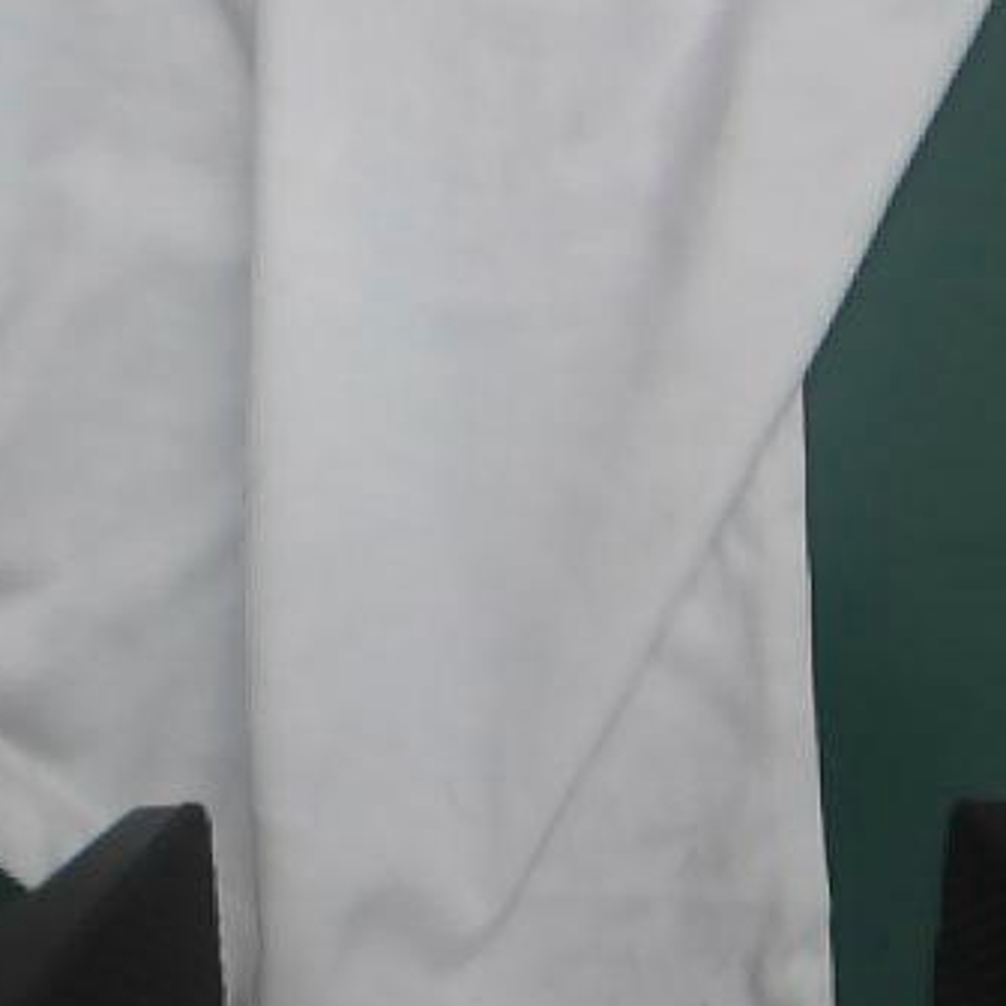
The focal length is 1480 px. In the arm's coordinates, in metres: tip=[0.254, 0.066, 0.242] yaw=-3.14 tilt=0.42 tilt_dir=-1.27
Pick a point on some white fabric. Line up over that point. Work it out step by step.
White fabric: at (211, 327)
Spot straight below the gripper: (665, 723)
Gap right in the picture ~ -0.092 m
Gap up in the picture ~ 0.076 m
Picture right, in the arm's axes = (cos(yaw), sin(yaw)) = (cos(-3.14), sin(-3.14)) = (-1.000, -0.002)
Picture up, in the arm's axes = (-sin(yaw), cos(yaw)) = (0.002, -1.000)
Move = gap right * picture right + gap up * picture up = -0.092 * (-1.000, -0.002) + 0.076 * (0.002, -1.000) = (0.092, -0.076) m
Target = tip + move = (0.254, 0.066) + (0.092, -0.076) = (0.346, -0.010) m
Distance to move = sqrt(0.092**2 + (-0.076)**2) = 0.119 m
Already lined up (within 0.02 m)? 0.119 >= 0.02, so no
